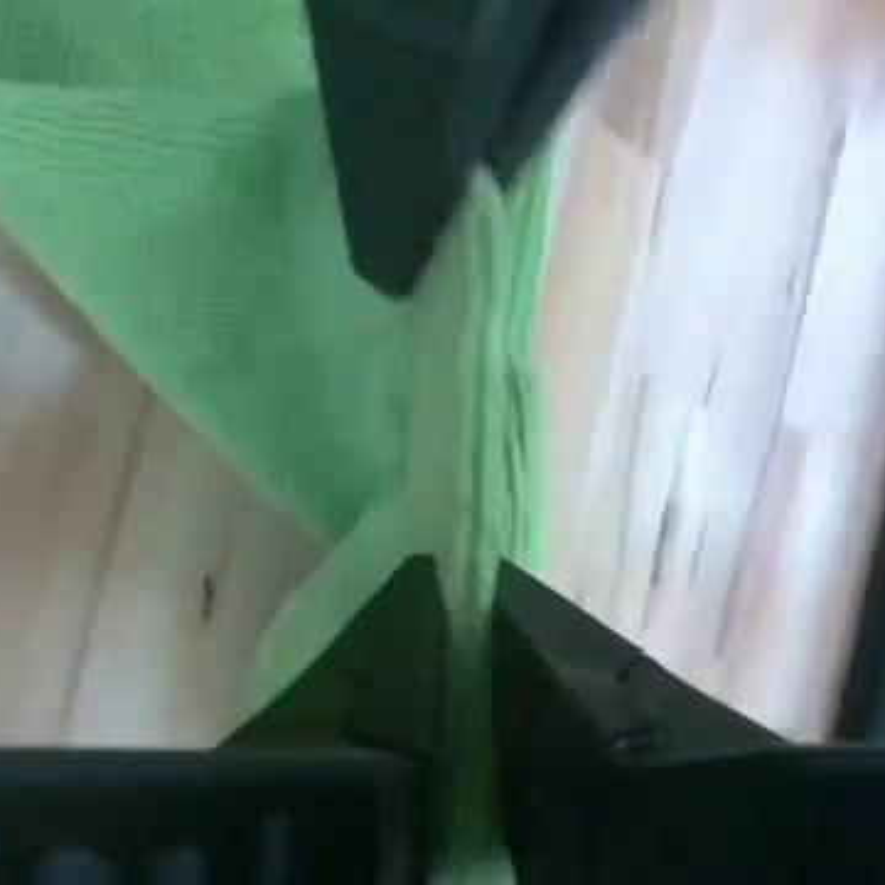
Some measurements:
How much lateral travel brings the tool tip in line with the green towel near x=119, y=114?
2.3 inches left.

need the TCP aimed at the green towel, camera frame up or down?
Up.

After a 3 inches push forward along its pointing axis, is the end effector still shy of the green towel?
Nope.

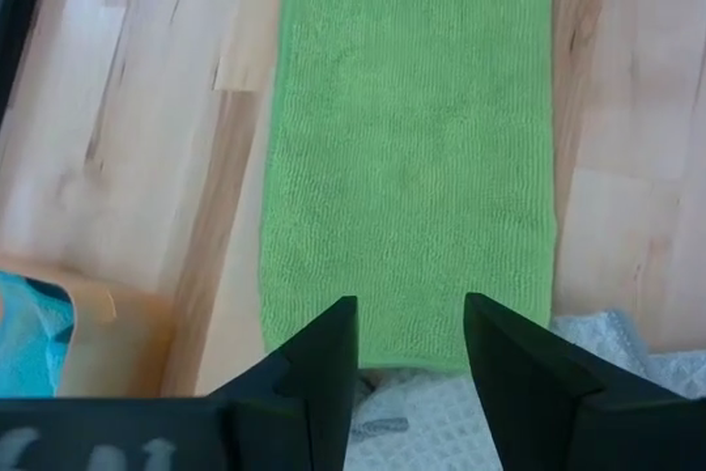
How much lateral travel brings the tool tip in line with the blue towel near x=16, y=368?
8.8 inches left.

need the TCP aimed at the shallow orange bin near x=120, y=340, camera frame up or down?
Down.

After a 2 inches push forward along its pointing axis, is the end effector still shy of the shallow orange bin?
Yep.

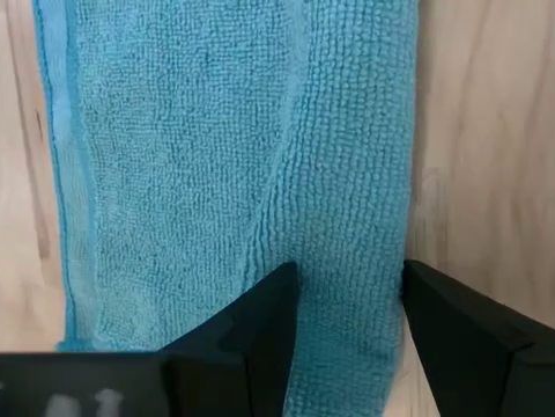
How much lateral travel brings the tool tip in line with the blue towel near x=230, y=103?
1.4 inches left.

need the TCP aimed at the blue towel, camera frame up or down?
Up.

